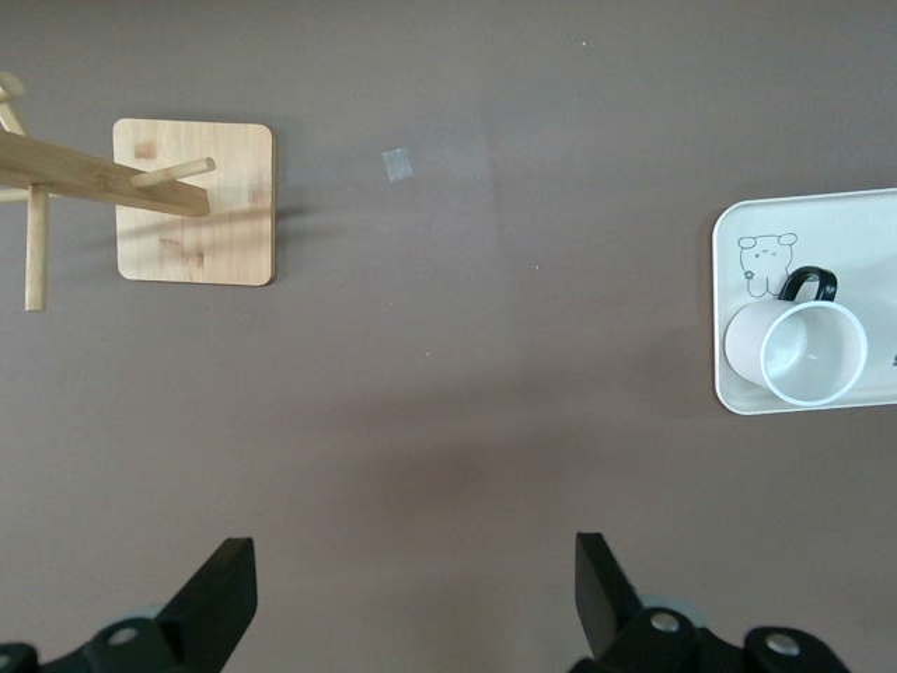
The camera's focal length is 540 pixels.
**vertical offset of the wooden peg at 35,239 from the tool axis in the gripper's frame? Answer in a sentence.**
In the gripper frame, the vertical correction needed to align with the wooden peg at 35,239 is 11.1 cm up.

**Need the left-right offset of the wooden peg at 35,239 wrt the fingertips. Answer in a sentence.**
The horizontal offset in the image from the tool tip to the wooden peg at 35,239 is 24.8 cm to the left.

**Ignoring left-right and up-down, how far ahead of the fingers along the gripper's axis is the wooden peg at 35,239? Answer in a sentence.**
Looking down the gripper's axis, the fingertips are behind the wooden peg at 35,239 by 17.8 cm.

